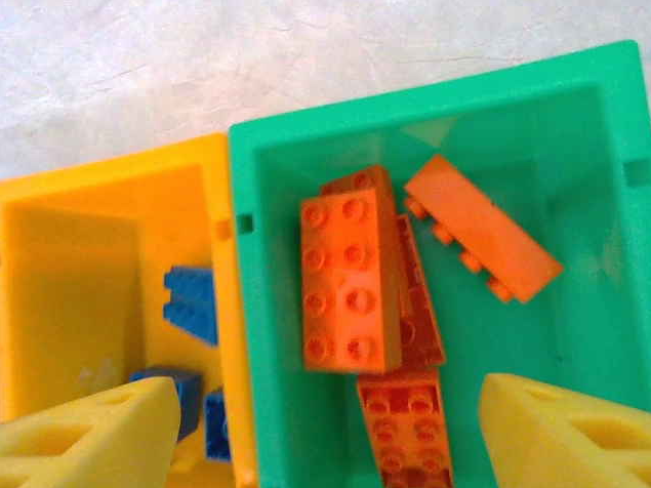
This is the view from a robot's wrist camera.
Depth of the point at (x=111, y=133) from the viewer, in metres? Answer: 0.253 metres
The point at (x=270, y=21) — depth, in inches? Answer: 8.7 inches
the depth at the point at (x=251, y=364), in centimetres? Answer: 13.1 centimetres
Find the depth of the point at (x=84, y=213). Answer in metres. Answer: 0.199 metres
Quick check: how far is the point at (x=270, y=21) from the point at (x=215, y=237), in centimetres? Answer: 14.6 centimetres
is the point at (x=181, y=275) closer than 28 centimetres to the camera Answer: yep
